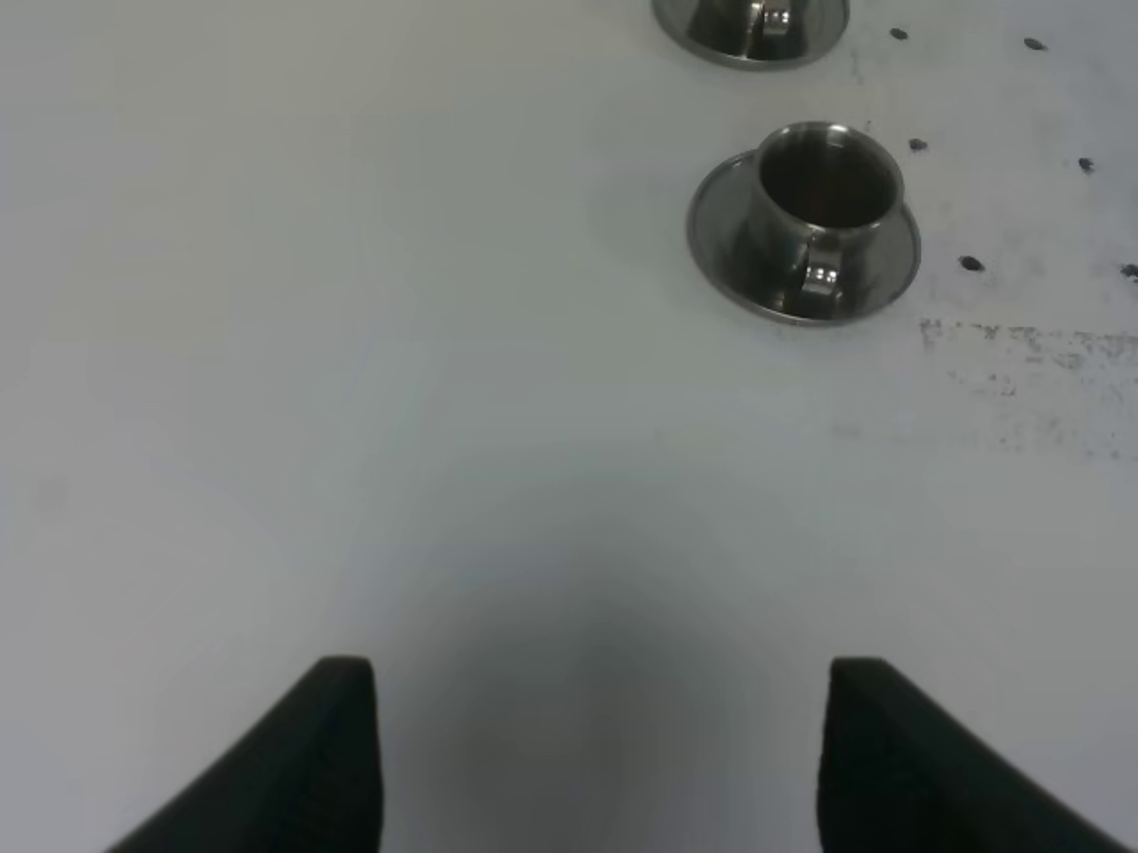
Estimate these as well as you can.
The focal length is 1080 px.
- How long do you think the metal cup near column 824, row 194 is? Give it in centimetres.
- 8 cm.
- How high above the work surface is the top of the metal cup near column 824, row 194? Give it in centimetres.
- 5 cm.
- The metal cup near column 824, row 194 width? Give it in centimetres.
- 6 cm.
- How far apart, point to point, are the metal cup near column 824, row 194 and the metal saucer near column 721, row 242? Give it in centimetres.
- 5 cm.
